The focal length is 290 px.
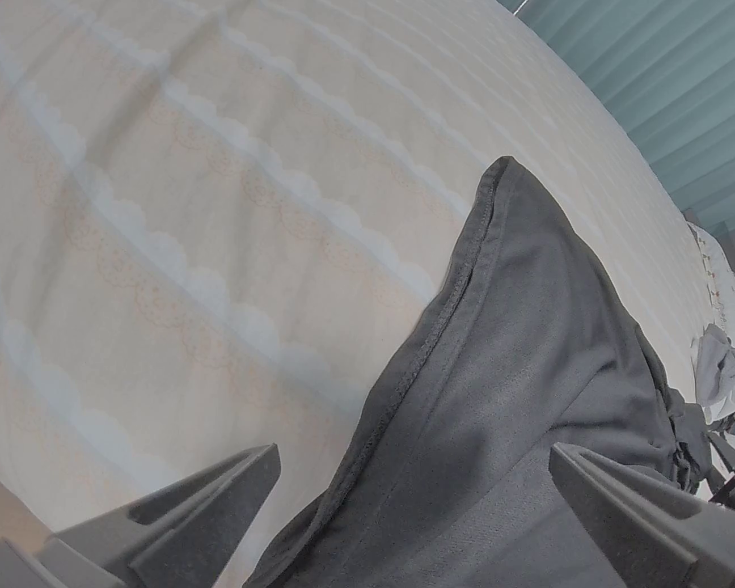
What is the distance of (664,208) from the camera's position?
0.62 meters

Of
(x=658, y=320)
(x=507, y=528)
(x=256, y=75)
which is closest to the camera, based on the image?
(x=507, y=528)

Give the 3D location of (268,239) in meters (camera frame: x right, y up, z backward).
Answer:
(-0.050, 0.027, -0.145)

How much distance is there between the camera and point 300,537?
3.84 inches

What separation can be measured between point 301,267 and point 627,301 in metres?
0.37

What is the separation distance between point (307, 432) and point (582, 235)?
32.5cm

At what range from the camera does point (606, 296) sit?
22.9 centimetres

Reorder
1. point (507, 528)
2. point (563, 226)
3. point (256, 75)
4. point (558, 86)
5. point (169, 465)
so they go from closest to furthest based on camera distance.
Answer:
point (169, 465) → point (507, 528) → point (256, 75) → point (563, 226) → point (558, 86)

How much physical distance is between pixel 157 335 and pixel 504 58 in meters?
0.61

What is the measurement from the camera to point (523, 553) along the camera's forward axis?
0.395ft

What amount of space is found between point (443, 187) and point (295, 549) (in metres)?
0.23

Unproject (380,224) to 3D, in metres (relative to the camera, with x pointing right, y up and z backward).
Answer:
(0.007, 0.041, -0.172)

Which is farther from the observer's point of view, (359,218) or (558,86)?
(558,86)

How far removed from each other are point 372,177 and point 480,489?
0.633ft

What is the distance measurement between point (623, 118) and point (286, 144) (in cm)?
164.6

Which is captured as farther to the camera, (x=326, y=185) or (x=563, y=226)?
(x=563, y=226)

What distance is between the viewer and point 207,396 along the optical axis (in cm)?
11.2

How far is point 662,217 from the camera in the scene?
554mm

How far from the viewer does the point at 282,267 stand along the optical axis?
14.3 centimetres

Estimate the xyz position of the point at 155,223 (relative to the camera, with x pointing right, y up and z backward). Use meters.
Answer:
(-0.102, 0.034, -0.126)

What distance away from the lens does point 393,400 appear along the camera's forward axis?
5.30 inches

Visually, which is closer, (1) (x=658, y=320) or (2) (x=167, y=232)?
(2) (x=167, y=232)

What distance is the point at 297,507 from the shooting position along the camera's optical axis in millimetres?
107
